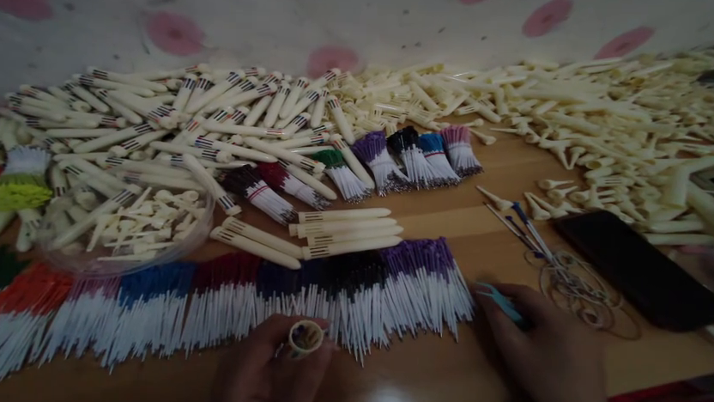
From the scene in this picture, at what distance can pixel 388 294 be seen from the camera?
1.030ft

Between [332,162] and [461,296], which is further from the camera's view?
[332,162]

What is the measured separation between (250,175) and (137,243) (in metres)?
0.160

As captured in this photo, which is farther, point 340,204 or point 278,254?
point 340,204

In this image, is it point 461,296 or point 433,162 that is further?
point 433,162

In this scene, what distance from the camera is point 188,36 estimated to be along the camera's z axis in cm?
32.4

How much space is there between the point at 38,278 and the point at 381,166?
438mm

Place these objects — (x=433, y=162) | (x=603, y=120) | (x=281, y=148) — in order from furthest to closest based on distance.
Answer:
(x=603, y=120) > (x=433, y=162) > (x=281, y=148)

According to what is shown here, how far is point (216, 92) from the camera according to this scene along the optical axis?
1.172 ft

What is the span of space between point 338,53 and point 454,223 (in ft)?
1.317

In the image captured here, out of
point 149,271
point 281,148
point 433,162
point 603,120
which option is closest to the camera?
point 149,271

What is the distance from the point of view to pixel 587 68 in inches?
24.22

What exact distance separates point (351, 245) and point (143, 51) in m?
0.470

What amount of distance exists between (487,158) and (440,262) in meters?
0.253

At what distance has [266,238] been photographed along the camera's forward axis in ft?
1.047

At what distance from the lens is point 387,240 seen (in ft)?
1.114

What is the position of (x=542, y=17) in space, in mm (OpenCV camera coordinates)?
(320, -423, 476)

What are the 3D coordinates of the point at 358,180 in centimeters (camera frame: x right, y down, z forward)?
(0.1, -3.6, 36.1)

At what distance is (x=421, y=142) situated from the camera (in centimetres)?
40.9

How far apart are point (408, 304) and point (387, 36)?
518mm

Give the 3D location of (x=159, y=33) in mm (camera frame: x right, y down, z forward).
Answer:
(-275, -312, 306)

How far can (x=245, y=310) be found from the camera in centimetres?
28.5

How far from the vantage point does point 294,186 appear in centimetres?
35.0
